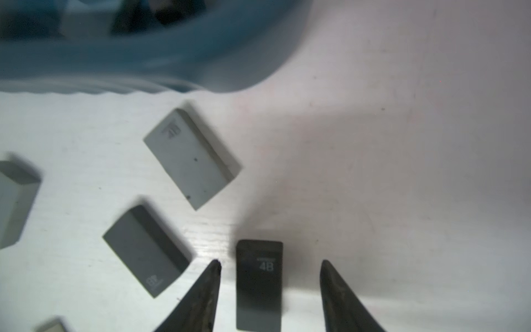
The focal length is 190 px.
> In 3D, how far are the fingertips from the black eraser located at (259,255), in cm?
0.9 cm in a straight line.
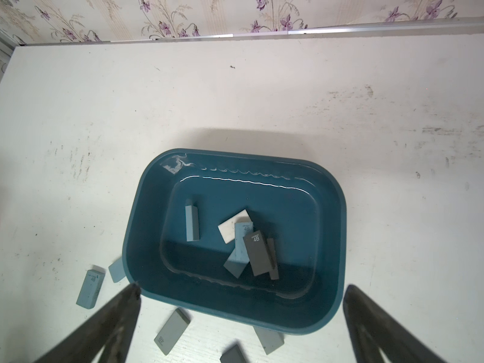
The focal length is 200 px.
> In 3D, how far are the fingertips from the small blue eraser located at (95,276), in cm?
30.5 cm in a straight line.
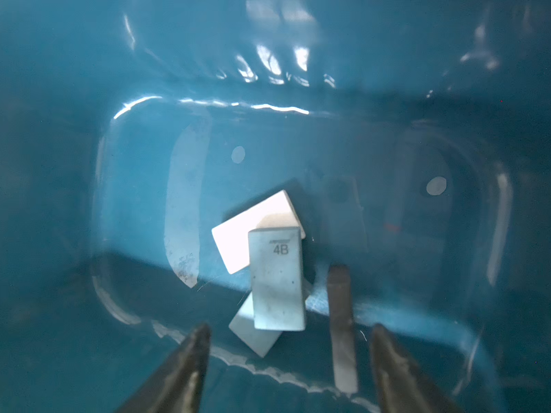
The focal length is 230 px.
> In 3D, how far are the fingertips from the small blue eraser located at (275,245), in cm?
3.6 cm in a straight line.
